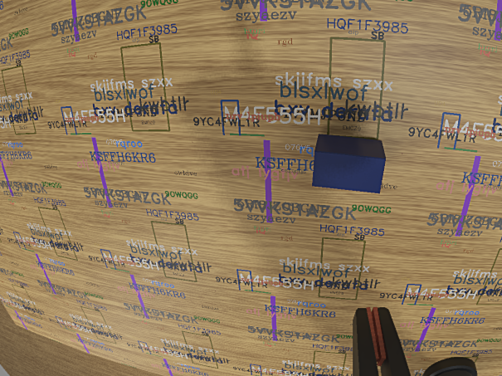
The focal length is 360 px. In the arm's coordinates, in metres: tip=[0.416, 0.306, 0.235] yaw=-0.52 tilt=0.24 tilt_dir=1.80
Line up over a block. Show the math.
Block: pixel (348, 163)
Spot straight below the gripper: (358, 120)
Gap right in the picture ≈ -0.006 m
Gap up in the picture ≈ -0.025 m
Picture right, in the arm's axes = (cos(yaw), sin(yaw)) = (cos(-0.52), sin(-0.52)) = (0.868, -0.497)
Picture up, in the arm's axes = (-sin(yaw), cos(yaw)) = (0.497, 0.868)
Move = gap right × picture right + gap up × picture up = -0.006 × (0.868, -0.497) + (-0.025) × (0.497, 0.868) = (-0.018, -0.019) m
New position = tip + move = (0.416, 0.306) + (-0.018, -0.019) = (0.398, 0.287) m
Length of the move = √((-0.018)² + (-0.019)²) = 0.026 m
Lined up to begin with (within 0.02 m)? 0.026 ≥ 0.02, so no
